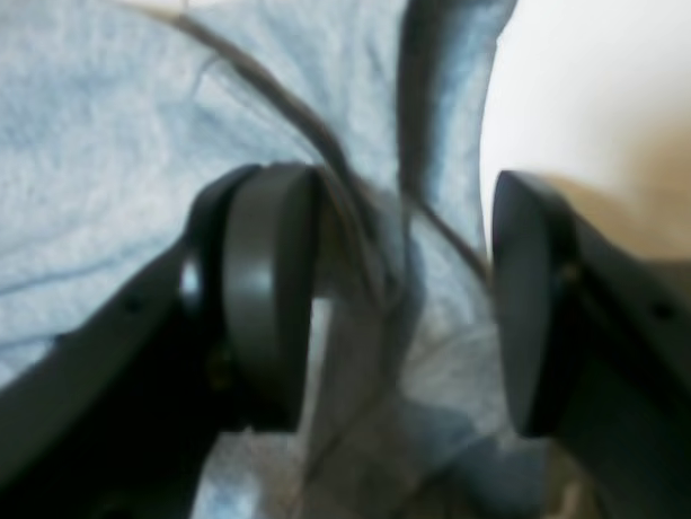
**Question:** Could you estimate how far the shirt at (418, 138) is from the camera?
**Answer:** ~118 mm

**Question:** If I'm looking through this camera, how far away is pixel (475, 86)?
**Answer:** ~118 mm

**Question:** Estimate how far the shirt at (418, 138) lies from pixel (554, 124) in the physical scene.
**Answer:** ~30 mm

**Question:** At what distance from the camera does pixel (423, 261) appear?
**Answer:** ~117 mm

**Question:** From where this photo was taken, how far away is pixel (501, 7)?
**Answer:** ~120 mm

**Question:** How far into the scene is pixel (549, 31), counting from the camera?
**Answer:** ~121 mm

**Question:** Taking depth into account, what's the distance between pixel (475, 86) and pixel (416, 191)?
**Answer:** ~23 mm

